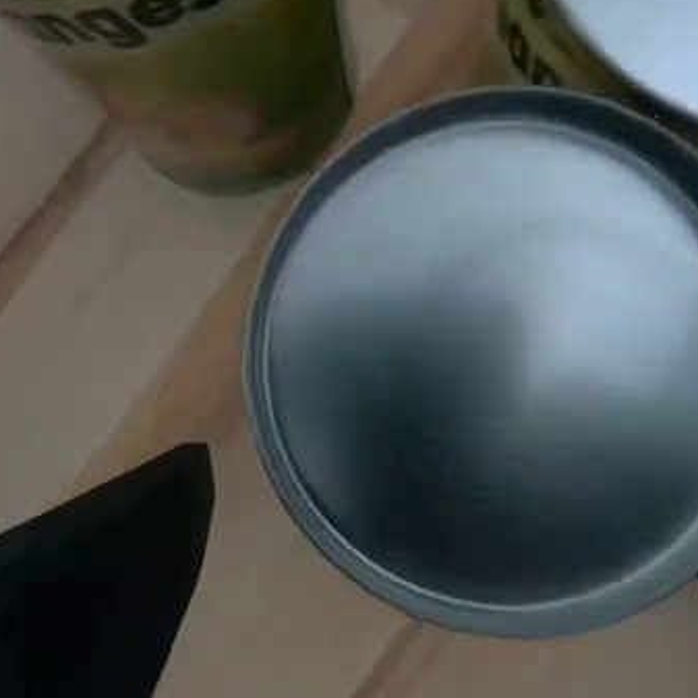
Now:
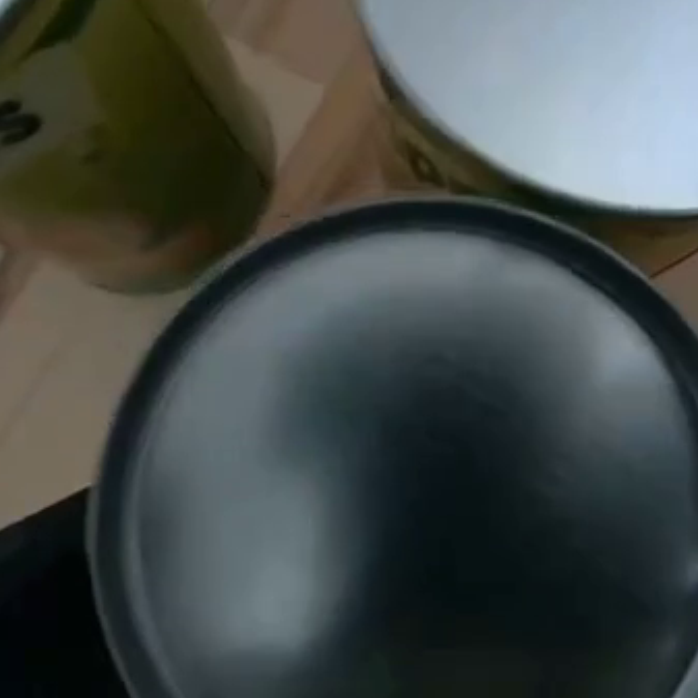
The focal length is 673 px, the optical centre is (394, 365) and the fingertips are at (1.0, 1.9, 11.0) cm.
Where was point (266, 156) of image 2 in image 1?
[351, 78]
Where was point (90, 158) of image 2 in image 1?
[247, 38]
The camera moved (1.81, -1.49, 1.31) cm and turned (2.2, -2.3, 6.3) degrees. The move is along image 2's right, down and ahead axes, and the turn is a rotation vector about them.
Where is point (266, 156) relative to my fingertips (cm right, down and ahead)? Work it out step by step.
Match in image 1: (351, 78)
Lens distortion: small
With the camera's turn undone = (351, 78) rotated by (-2.2, 2.3, -6.3) degrees = (349, 114)
Parallax in x = 349 - 266 = 83 px
Pixels from centre = 349 - 394 = -45 px
Depth = (focal length × move right - pixels from centre × move ahead) / parallax = (673 × 1.81 - (-45) × 1.31) / 83 = (1218.13 - (-58.95)) / 83 = 1277.08 / 83 = 15.4 cm
Right of the camera = (x - centre x) × depth / focal length = (266 - 394) × 15.4 / 673 = -2.9 cm
Down from the camera = (y - centre y) × depth / focal length = (156 - 365) × 15.4 / 673 = -4.8 cm
From the fingertips = (right, down, depth) - fingertips = (-2.9, -4.8, 15.4) - (1.0, 1.9, 11.0) = (-3.9, -6.7, 4.4) cm
Between the fingers? no
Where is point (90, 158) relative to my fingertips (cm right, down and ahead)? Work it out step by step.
Match in image 1: (247, 38)
Lens distortion: small
With the camera's turn undone = (247, 38) rotated by (-2.2, 2.3, -6.3) degrees = (245, 88)
Parallax in x = 245 - 90 = 155 px
Pixels from centre = 245 - 394 = -149 px
Depth = (focal length × move right - pixels from centre × move ahead) / parallax = (673 × 1.81 - (-149) × 1.31) / 155 = (1218.13 - (-195.19)) / 155 = 1413.32 / 155 = 9.1 cm
Right of the camera = (x - centre x) × depth / focal length = (90 - 394) × 9.1 / 673 = -4.1 cm
Down from the camera = (y - centre y) × depth / focal length = (158 - 365) × 9.1 / 673 = -2.8 cm
From the fingertips = (right, down, depth) - fingertips = (-4.1, -2.8, 9.1) - (1.0, 1.9, 11.0) = (-5.1, -4.7, -1.9) cm
Between the fingers? no
